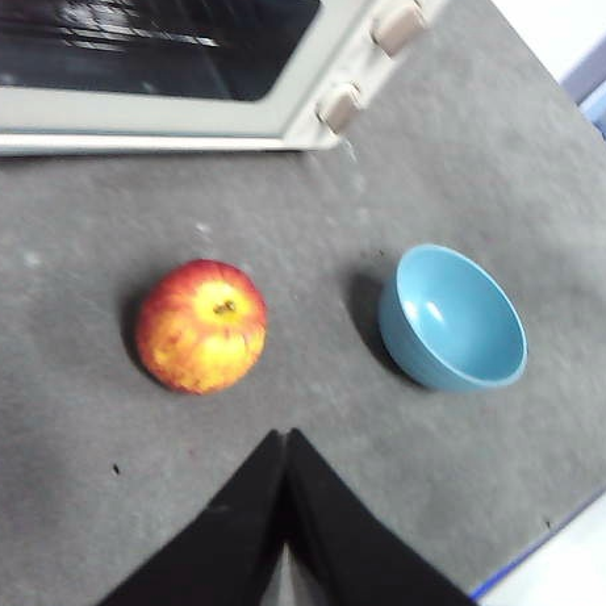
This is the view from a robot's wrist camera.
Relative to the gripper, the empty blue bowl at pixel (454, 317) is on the right.
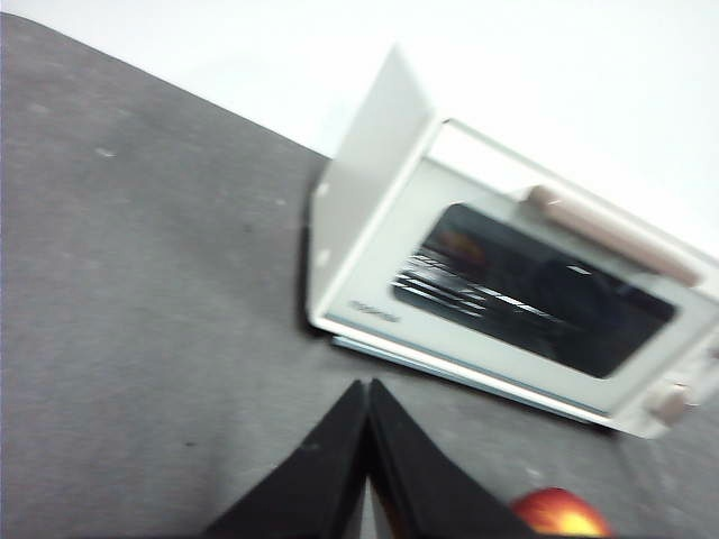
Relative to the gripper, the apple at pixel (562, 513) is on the right.
